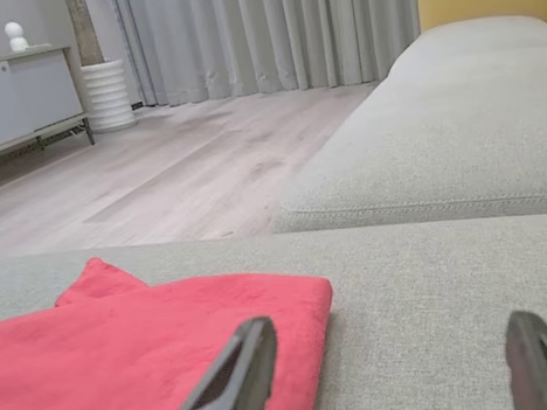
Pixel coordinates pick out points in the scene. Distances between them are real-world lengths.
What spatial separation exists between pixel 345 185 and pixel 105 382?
18.58 inches

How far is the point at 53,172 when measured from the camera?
2.826m

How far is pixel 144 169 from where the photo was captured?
2518mm

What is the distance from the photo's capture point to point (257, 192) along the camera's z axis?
1943 millimetres

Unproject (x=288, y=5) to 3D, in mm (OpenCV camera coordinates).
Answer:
(108, -1218, 3785)

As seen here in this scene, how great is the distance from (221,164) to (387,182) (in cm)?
177.4

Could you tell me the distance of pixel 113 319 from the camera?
0.976 ft

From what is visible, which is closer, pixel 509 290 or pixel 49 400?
pixel 49 400

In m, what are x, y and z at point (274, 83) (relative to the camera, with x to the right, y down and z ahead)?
(0.020, -0.786, 3.989)

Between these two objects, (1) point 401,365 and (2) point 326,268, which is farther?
(2) point 326,268

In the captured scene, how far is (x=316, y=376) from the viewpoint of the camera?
0.257m

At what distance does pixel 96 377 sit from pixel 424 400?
144 mm

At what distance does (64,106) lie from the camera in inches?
122.74

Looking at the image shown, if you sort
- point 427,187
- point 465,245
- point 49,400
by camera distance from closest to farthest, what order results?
1. point 49,400
2. point 465,245
3. point 427,187

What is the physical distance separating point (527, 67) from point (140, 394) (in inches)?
43.62

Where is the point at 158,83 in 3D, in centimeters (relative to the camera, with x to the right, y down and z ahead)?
(-75.2, -80.4, 425.8)

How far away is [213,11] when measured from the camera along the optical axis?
3.963 m

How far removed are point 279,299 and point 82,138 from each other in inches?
135.09

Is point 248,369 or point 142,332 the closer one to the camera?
point 248,369

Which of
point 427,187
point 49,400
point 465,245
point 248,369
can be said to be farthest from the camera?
point 427,187

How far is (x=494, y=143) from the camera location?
2.210ft

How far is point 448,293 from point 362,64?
3.571 metres

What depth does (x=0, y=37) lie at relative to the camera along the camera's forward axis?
3.238 meters
